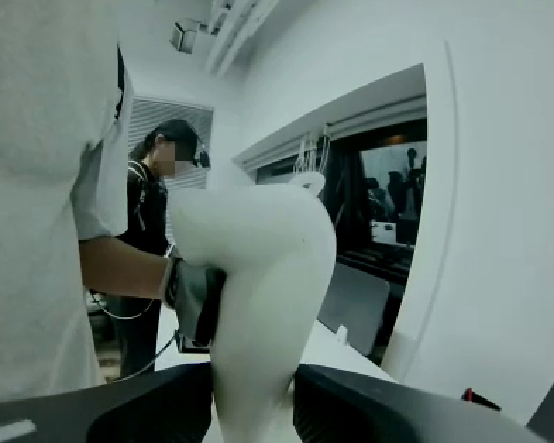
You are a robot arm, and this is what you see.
Looking through the camera, point (140, 311) is about 67 cm away.
Out of point (377, 83) and point (448, 213), the one further from the camera is point (377, 83).
Seen from the camera, point (324, 336) lies further off than point (258, 299) by about 59 cm.
The distance separating point (140, 311) and point (324, 336) is roughly 70 cm.
